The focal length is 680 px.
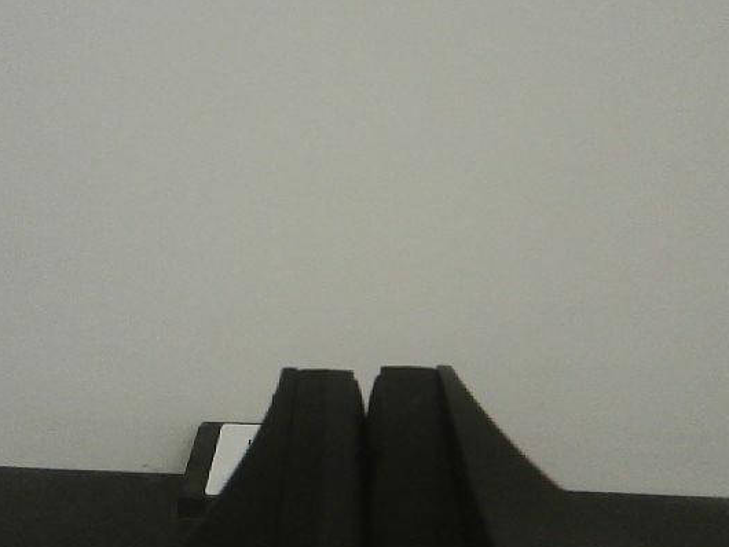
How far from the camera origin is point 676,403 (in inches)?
31.33

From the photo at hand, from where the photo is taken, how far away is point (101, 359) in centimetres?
83.3

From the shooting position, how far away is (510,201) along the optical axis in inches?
30.09

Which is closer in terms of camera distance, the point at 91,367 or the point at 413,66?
the point at 413,66

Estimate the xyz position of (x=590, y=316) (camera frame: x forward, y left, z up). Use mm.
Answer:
(783, -259, -49)

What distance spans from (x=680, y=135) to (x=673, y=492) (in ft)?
1.358

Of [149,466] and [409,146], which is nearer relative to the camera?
[409,146]

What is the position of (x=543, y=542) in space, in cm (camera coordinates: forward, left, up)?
(7.1, -1.8, -2.7)

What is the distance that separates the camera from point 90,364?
0.836m

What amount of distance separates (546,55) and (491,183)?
0.151 meters

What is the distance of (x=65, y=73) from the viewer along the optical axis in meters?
0.771

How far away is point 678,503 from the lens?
2.559 feet

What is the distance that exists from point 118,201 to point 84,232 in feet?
0.188

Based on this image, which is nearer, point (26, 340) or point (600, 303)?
point (600, 303)

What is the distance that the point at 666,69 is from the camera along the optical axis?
732 millimetres

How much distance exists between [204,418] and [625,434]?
50.0 cm

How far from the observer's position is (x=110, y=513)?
0.769m

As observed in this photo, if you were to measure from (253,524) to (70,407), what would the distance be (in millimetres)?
857

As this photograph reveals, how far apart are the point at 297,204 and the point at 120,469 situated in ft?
1.317

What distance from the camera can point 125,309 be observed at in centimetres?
81.9

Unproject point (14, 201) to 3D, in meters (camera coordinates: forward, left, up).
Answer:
(0.803, 0.412, 0.086)
